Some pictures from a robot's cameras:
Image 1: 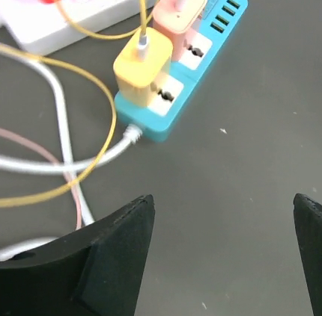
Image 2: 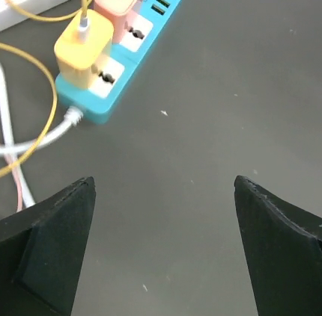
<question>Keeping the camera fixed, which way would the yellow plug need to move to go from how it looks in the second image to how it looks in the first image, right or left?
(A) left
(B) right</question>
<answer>B</answer>
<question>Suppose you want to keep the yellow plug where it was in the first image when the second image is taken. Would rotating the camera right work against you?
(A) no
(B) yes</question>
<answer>B</answer>
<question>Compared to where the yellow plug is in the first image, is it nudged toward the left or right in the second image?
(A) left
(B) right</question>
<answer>A</answer>
